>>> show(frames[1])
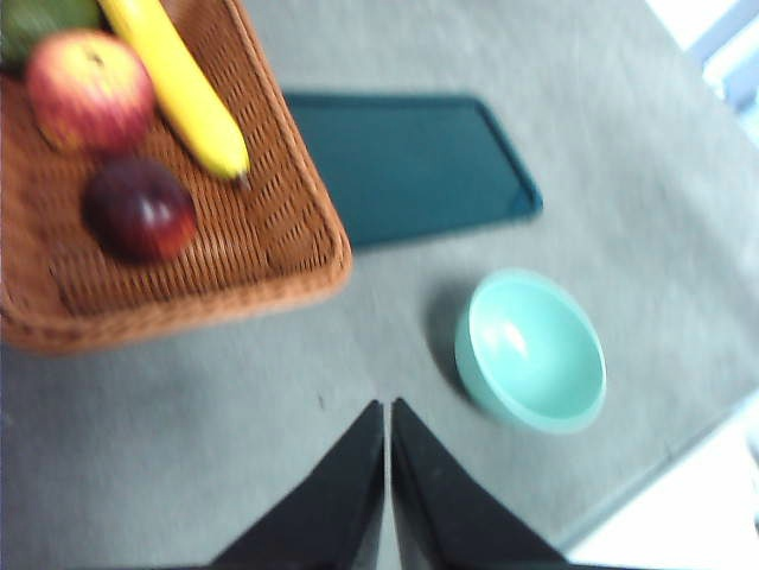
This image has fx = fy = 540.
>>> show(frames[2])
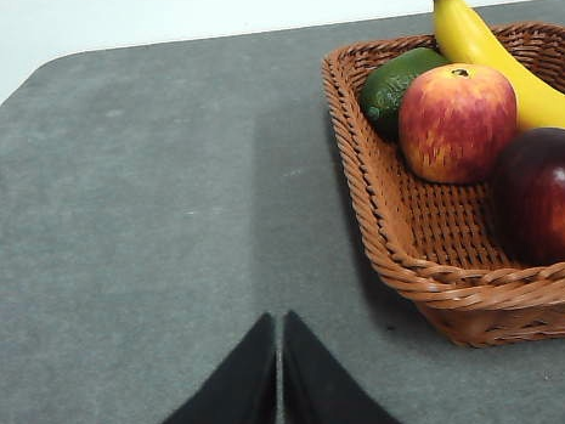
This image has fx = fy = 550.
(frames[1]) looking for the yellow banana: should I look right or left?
left
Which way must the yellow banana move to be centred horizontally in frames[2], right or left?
left
